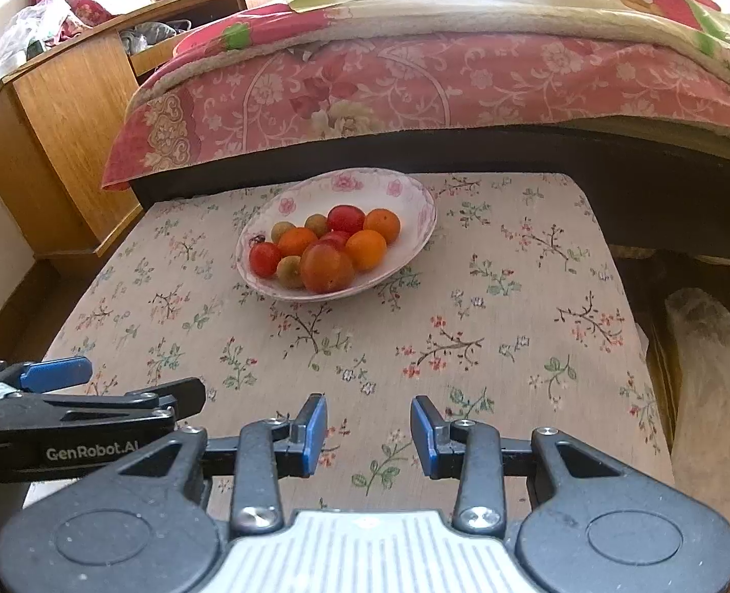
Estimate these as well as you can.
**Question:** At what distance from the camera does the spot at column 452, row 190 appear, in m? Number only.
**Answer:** 0.381

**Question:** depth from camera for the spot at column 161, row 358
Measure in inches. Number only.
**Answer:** 12.0

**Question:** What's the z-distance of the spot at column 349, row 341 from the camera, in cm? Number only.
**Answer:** 28.1

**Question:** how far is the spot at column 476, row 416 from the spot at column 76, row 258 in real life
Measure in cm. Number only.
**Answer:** 105.3

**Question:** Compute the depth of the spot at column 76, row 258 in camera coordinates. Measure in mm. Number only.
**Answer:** 815

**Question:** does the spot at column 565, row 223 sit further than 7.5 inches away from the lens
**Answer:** Yes.

